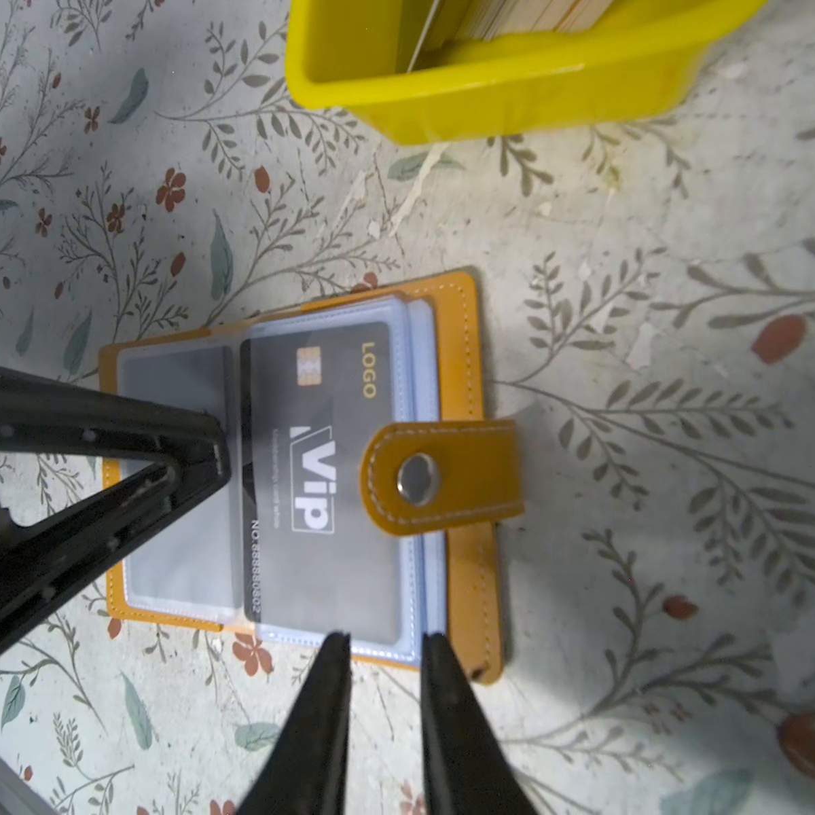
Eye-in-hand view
| the card holder at <447, 293> side-to-side offset | Right: 1.8cm. |
| required lateral move for the small bright-yellow plastic tray at <520, 83> | Right. |
| gripper lateral delta to the black VIP card at <321, 562> | Left: 1.8cm. |
